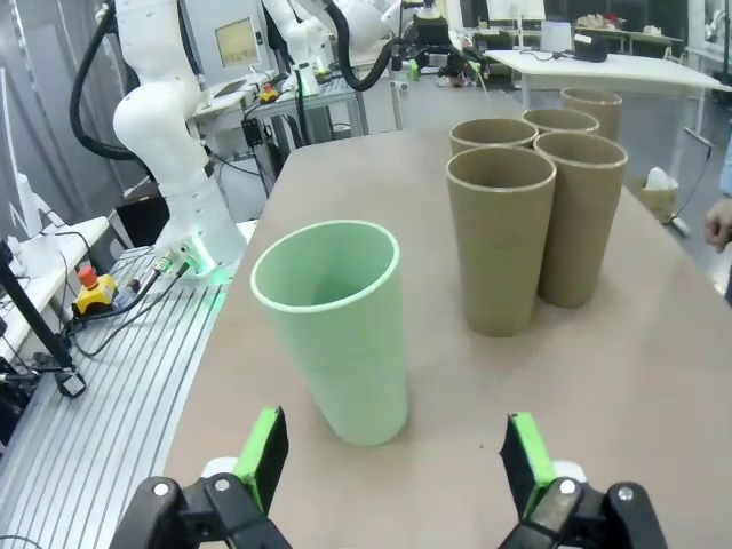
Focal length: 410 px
width across the green cup (mm): 74
depth of the green cup (mm): 213
